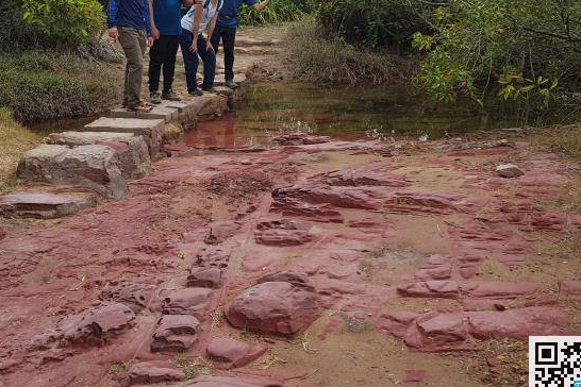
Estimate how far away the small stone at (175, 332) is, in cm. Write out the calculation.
Endpoints: (153, 331), (199, 331)
Actual span ≈ 20.0 cm
Span in pixels = 199 − 153 = 46 px
Focal length ≈ 650 px
Distance = focal length × actual span / span in pixels = 650 × 20.0 / 46 = 282.6 cm
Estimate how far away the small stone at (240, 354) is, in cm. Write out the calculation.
Endpoints: (207, 343), (263, 354)
Actual span ≈ 23.3 cm
Span in pixels = √((263 − 207)² + (354 − 343)²) = 57 px
Distance = focal length × actual span / span in pixels = 650 × 23.3 / 57 = 265.7 cm
